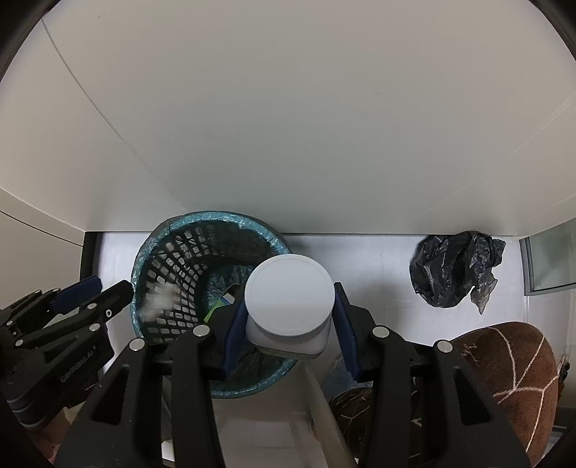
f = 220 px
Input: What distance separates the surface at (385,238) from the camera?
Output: As far as I can tell, the surface at (385,238) is 577 millimeters from the camera.
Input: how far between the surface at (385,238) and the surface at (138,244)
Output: The Euclidean distance from the surface at (385,238) to the surface at (138,244) measures 712 millimeters.
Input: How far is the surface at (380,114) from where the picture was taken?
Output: The surface at (380,114) is at a depth of 136 millimeters.
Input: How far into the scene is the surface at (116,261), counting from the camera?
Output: The depth at the surface at (116,261) is 520 millimeters.
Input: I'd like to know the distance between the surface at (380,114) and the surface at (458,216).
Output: The real-world distance between the surface at (380,114) and the surface at (458,216) is approximately 335 millimeters.
